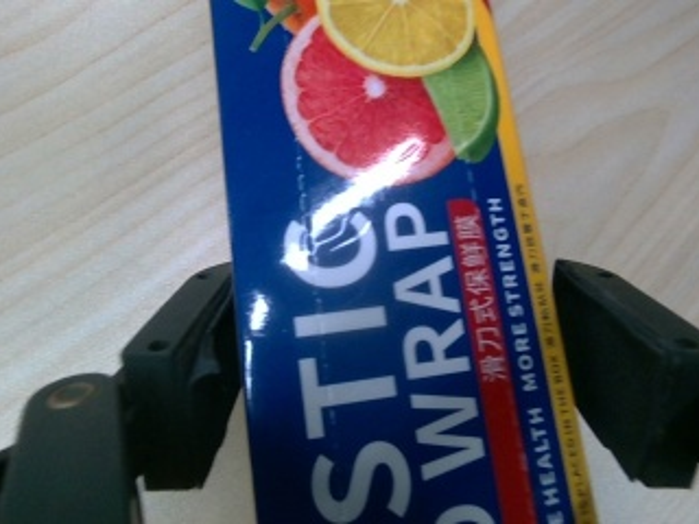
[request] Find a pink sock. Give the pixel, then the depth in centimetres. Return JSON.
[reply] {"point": null, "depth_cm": null}
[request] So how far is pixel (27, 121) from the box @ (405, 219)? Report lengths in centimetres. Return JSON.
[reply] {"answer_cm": 10.8}
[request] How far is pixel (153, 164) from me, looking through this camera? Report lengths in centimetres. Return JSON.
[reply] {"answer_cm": 12.6}
